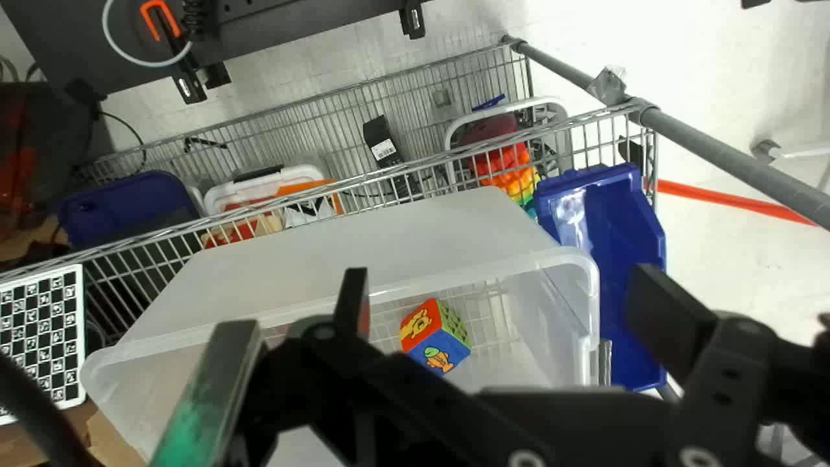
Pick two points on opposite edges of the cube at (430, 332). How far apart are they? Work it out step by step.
Actual span ≈ 11.6 cm
Endpoints: (411, 313), (460, 362)
Apparent span = √((460 − 411)² + (362 − 313)²) = 69 px
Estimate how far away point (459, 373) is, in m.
0.863
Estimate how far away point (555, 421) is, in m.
0.090
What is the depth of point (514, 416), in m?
0.090
